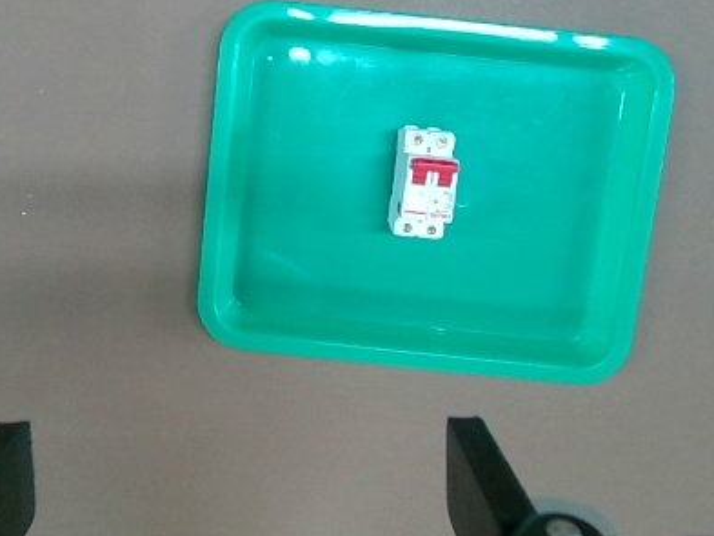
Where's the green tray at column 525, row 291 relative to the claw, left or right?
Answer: Right
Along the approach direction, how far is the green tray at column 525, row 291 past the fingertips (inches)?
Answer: 15.0 in
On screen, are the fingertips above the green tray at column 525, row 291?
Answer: No
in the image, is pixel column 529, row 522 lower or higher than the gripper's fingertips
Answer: Lower
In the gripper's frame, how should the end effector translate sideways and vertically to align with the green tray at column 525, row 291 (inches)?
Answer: Right 8.0 in, down 3.0 in
